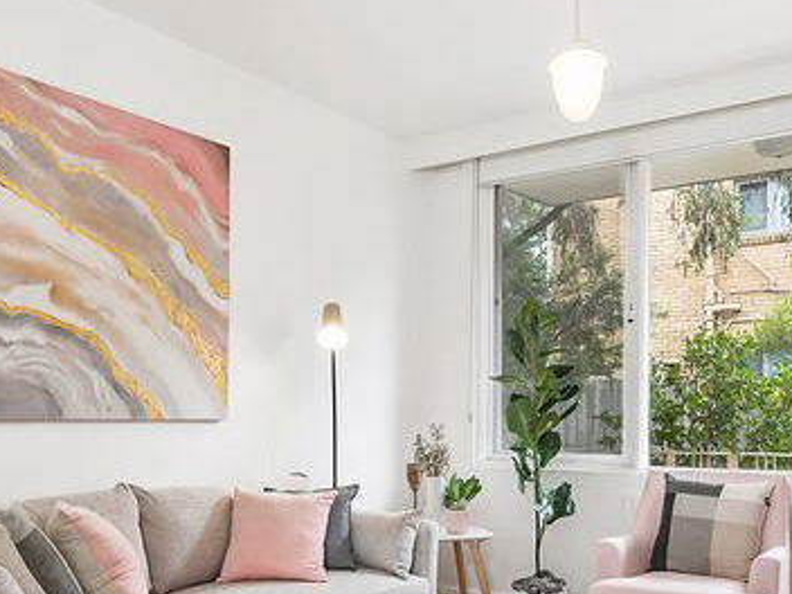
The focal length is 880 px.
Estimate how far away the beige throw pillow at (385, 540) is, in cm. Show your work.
Endpoints: (350, 536), (418, 536)
Actual size ≈ 29.7 cm
Size in the image = 418 - 350 = 68 px
Depth = focal length · actual size / size in the image = 880 · 29.7 / 68 = 384.4 cm
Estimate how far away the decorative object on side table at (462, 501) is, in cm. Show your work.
Endpoints: (460, 474), (460, 531)
Actual size ≈ 31.1 cm
Size in the image = 531 - 474 = 57 px
Depth = focal length · actual size / size in the image = 880 · 31.1 / 57 = 480.1 cm
